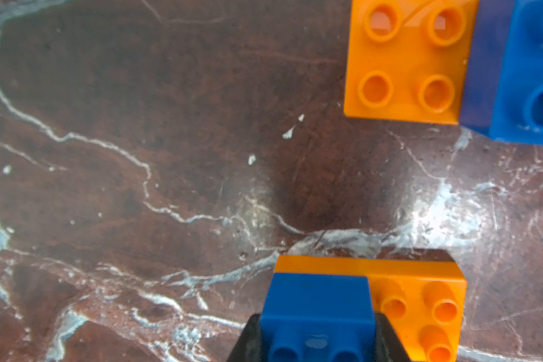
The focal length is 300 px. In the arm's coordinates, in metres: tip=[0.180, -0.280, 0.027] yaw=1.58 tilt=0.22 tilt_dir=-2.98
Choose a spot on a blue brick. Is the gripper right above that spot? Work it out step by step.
Blue brick: pixel (318, 357)
Where the gripper would land: (315, 326)
Offset right in the image ≈ 0.001 m
Offset up in the image ≈ 0.002 m
Image right, in the arm's axes = (cos(yaw), sin(yaw)) = (cos(1.58), sin(1.58)) = (-0.009, 1.000)
Image up, in the arm's axes = (-sin(yaw), cos(yaw)) = (-1.000, -0.009)
Move = offset right · image right + offset up · image up = 0.001 · (-0.009, 1.000) + 0.002 · (-1.000, -0.009) = (-0.002, 0.001) m
Goal = tip + move = (0.180, -0.280) + (-0.002, 0.001) = (0.178, -0.279) m
Length of the move = √((-0.002)² + 0.001²) = 0.002 m
Lined up (within 0.02 m)? 0.002 < 0.02, so yes
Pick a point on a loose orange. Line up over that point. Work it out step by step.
Loose orange: pixel (403, 54)
Where the gripper would land: (315, 326)
Offset right in the image ≈ 0.024 m
Offset up in the image ≈ 0.077 m
Image right, in the arm's axes = (cos(yaw), sin(yaw)) = (cos(1.58), sin(1.58)) = (-0.009, 1.000)
Image up, in the arm's axes = (-sin(yaw), cos(yaw)) = (-1.000, -0.009)
Move = offset right · image right + offset up · image up = 0.024 · (-0.009, 1.000) + 0.077 · (-1.000, -0.009) = (-0.077, 0.023) m
Goal = tip + move = (0.180, -0.280) + (-0.077, 0.023) = (0.103, -0.257) m
Length of the move = √((-0.077)² + 0.023²) = 0.080 m
Already lined up (within 0.02 m)? 0.080 ≥ 0.02, so no
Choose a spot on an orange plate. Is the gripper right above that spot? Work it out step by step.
Orange plate: pixel (424, 296)
Where the gripper would land: (315, 326)
Offset right in the image ≈ 0.035 m
Offset up in the image ≈ 0.007 m
Image right, in the arm's axes = (cos(yaw), sin(yaw)) = (cos(1.58), sin(1.58)) = (-0.009, 1.000)
Image up, in the arm's axes = (-sin(yaw), cos(yaw)) = (-1.000, -0.009)
Move = offset right · image right + offset up · image up = 0.035 · (-0.009, 1.000) + 0.007 · (-1.000, -0.009) = (-0.007, 0.035) m
Goal = tip + move = (0.180, -0.280) + (-0.007, 0.035) = (0.173, -0.245) m
Length of the move = √((-0.007)² + 0.035²) = 0.036 m
Lined up (within 0.02 m)? 0.036 ≥ 0.02, so no
